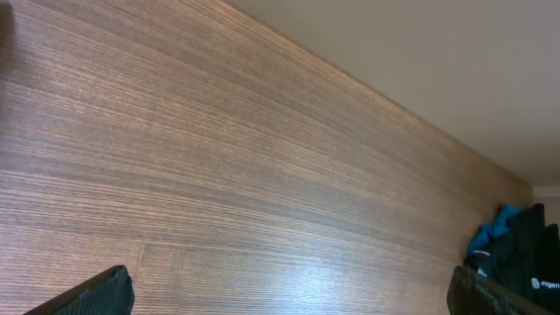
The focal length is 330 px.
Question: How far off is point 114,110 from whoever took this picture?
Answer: Approximately 0.299 metres.

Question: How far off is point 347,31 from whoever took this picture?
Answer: Approximately 0.398 metres.

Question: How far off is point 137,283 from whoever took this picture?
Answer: Approximately 0.283 metres.

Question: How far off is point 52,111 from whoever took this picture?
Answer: Approximately 0.273 metres.

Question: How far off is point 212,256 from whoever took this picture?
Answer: Approximately 0.324 metres.

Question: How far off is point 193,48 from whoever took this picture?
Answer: Approximately 0.354 metres.

